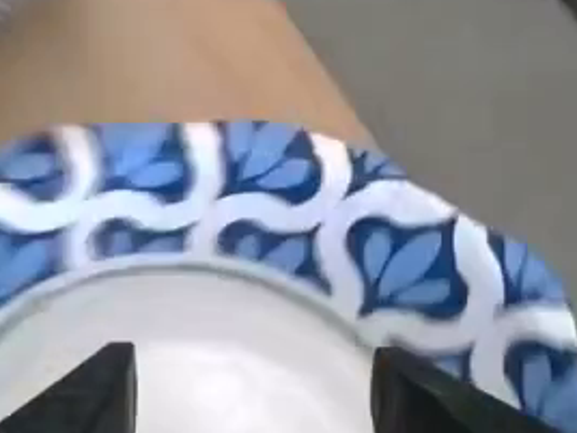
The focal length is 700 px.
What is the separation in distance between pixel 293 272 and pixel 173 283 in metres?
0.03

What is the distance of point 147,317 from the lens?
5.82 inches

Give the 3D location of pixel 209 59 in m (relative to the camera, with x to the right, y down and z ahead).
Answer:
(-0.023, -0.044, 0.198)

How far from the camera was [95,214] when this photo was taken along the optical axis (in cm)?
13.8

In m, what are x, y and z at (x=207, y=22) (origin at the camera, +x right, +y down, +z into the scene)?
(-0.024, -0.056, 0.204)

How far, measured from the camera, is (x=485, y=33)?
63.20 inches

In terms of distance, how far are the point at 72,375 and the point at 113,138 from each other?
6.4 cm

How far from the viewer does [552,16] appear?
1672mm

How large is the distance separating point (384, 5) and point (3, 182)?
153.6cm

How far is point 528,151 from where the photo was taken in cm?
148.2

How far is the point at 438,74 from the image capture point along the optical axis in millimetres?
1520

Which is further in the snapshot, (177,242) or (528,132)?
(528,132)

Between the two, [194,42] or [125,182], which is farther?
[194,42]

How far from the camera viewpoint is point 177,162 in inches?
5.71

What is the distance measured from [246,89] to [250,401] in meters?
0.09

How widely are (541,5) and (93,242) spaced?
1.72 meters

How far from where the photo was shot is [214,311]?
0.501 feet

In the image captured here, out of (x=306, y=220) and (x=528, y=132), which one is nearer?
(x=306, y=220)

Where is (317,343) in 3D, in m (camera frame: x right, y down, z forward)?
(0.006, 0.028, 0.155)

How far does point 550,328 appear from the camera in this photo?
6.03 inches

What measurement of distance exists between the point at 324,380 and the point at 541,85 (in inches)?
60.63

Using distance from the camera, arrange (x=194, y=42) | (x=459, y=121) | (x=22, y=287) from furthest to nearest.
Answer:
(x=459, y=121)
(x=194, y=42)
(x=22, y=287)

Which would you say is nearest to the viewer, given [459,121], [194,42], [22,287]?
[22,287]
